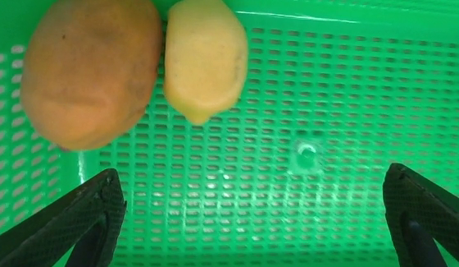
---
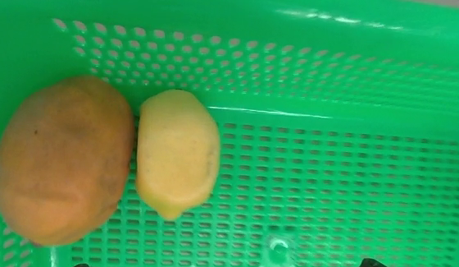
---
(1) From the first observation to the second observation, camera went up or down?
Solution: Up.
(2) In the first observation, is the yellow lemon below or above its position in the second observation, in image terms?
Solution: Above.
